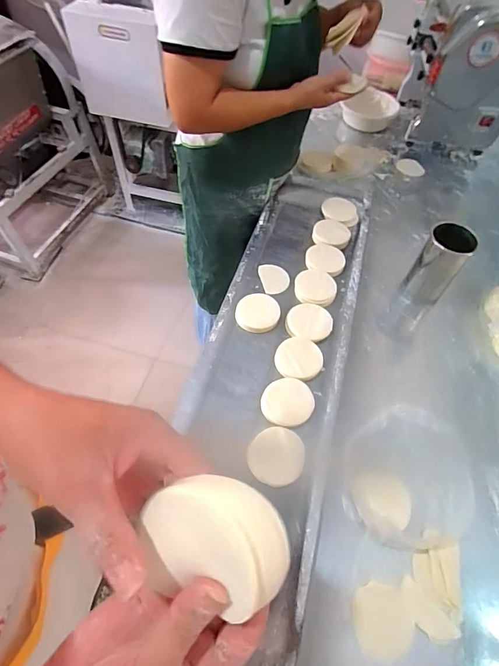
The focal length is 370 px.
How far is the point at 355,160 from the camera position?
3.659 ft

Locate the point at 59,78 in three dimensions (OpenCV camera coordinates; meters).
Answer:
(-0.868, -1.164, 1.700)

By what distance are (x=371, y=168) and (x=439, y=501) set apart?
93.6 centimetres

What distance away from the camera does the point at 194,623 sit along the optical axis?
21.9 cm

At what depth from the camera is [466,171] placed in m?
1.169

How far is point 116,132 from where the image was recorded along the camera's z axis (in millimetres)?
1830

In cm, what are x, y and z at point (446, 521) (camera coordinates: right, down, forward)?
(31.2, 29.8, 58.7)

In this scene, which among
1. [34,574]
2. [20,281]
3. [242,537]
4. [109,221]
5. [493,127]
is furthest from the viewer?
[109,221]

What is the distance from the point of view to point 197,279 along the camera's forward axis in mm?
1226

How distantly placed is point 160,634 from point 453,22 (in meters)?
1.349

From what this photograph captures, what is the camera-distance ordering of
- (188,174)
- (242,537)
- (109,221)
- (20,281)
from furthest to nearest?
(109,221), (20,281), (188,174), (242,537)

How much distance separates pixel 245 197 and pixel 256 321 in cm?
38.8

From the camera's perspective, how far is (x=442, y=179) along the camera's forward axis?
114.1 centimetres

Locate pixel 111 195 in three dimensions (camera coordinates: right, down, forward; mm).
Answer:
(-853, -849, 2289)

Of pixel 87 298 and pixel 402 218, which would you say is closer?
pixel 402 218

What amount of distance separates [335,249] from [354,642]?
72.2 centimetres

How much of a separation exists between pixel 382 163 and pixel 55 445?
123.1 centimetres

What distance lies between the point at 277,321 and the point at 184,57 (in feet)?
1.627

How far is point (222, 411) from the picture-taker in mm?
655

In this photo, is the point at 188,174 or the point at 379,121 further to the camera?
the point at 379,121

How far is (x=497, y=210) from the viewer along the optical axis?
1.073 meters

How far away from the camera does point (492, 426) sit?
68.4 centimetres
